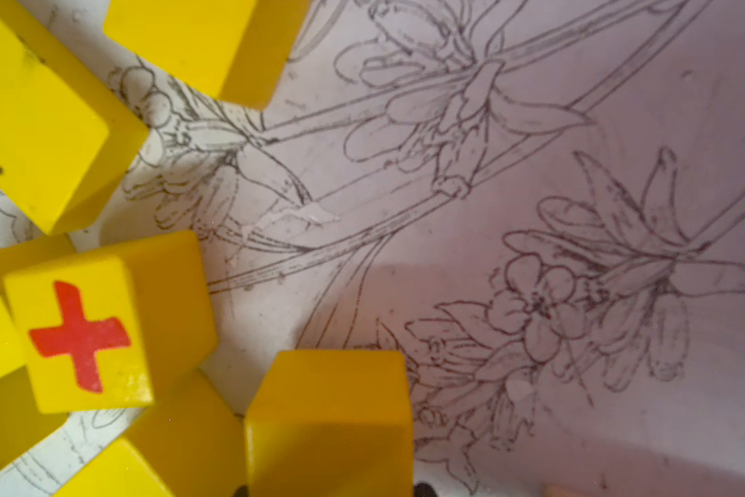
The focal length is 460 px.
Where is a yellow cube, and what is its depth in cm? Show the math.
Location: (326, 418)
Endpoints: (248, 461), (413, 461)
Size in pixels = 413 − 248 = 165 px
True size ≈ 3.0 cm
Distance = focal length × true size / size in pixels = 460 × 3.0 / 165 = 8.4 cm
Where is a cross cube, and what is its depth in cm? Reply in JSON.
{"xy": [83, 339], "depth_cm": 9.0}
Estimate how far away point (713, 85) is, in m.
0.09
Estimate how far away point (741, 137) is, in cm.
8.8
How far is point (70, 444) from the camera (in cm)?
13.3
